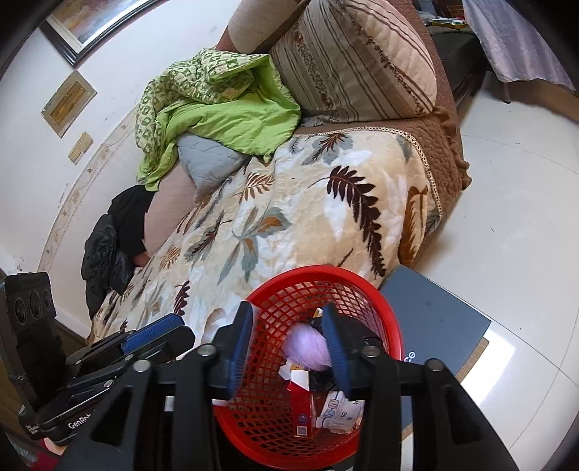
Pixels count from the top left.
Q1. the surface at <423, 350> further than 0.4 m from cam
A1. no

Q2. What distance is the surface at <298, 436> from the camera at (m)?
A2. The surface at <298, 436> lies at roughly 0.182 m from the camera.

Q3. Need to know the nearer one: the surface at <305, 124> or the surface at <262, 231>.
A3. Between the surface at <262, 231> and the surface at <305, 124>, the nearer to the camera turns out to be the surface at <262, 231>.

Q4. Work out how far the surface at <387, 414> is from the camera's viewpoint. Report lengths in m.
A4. From where the picture was taken, the surface at <387, 414> is about 0.046 m away.

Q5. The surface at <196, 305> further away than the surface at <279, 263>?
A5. yes

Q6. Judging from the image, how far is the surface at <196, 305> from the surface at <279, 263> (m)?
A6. The segment joining the surface at <196, 305> and the surface at <279, 263> has a length of 0.169 m.

